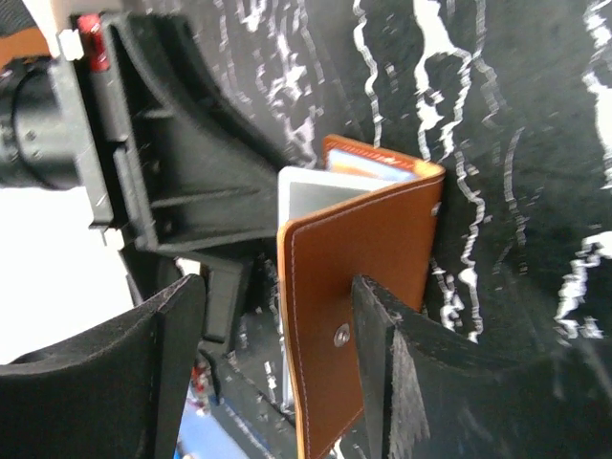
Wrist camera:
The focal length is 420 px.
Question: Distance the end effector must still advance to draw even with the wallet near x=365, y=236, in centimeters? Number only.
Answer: 0.9

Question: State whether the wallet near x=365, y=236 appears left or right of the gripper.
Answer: right

